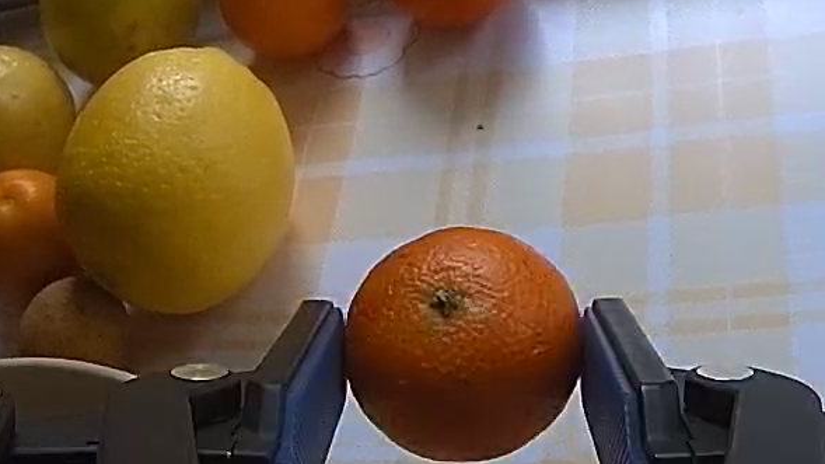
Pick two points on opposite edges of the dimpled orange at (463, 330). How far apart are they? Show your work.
True size ≈ 3.0 cm
Edge pixels: (463, 227), (463, 461)
Apparent size = 461 - 227 = 234 px
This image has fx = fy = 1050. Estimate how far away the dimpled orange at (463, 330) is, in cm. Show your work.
Distance from the camera = focal length * true size / apparent size = 1050 * 3.0 / 234 = 13.5 cm
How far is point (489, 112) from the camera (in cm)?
26.2
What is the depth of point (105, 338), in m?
0.229
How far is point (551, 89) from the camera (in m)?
0.262
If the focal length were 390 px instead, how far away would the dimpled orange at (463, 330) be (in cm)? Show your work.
Distance from the camera = focal length * true size / apparent size = 390 * 3.0 / 234 = 5.0 cm
